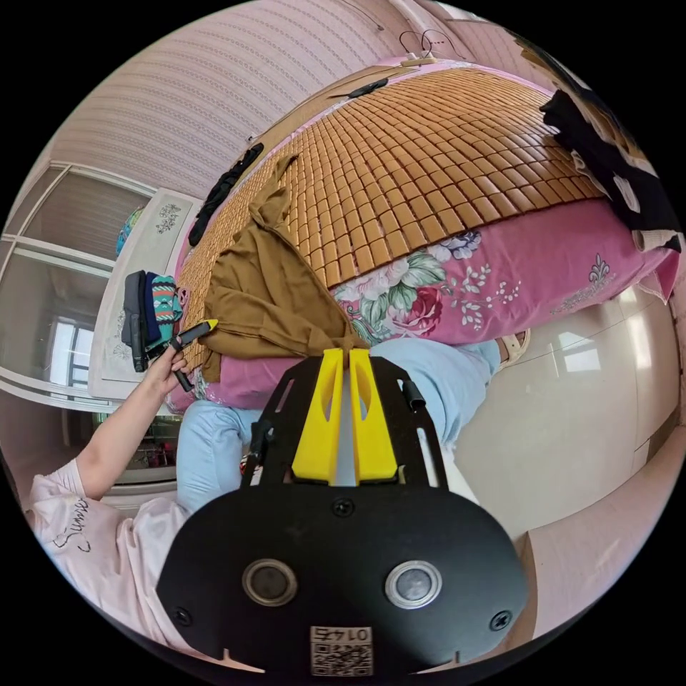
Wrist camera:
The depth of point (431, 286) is 10 inches.
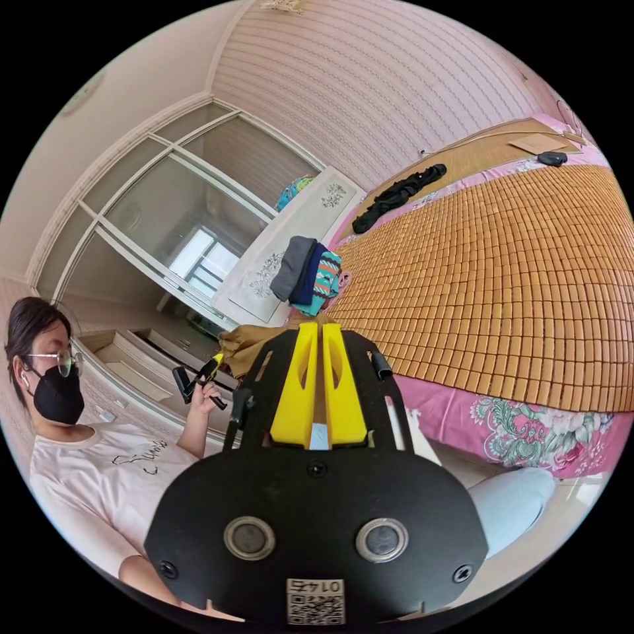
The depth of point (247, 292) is 59 inches.
